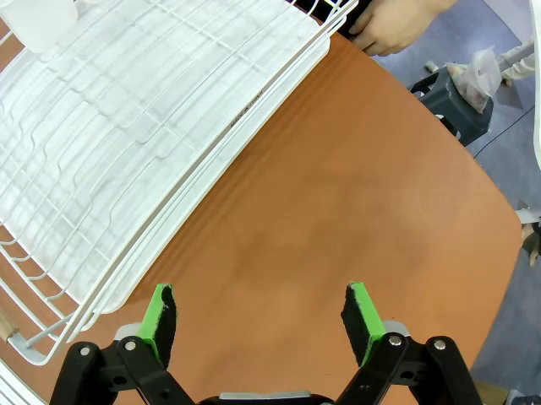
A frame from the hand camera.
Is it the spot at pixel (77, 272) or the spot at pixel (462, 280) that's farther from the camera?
The spot at pixel (462, 280).
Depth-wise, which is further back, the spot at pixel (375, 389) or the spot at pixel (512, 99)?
The spot at pixel (512, 99).
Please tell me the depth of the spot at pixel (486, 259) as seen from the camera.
Approx. 36 centimeters.
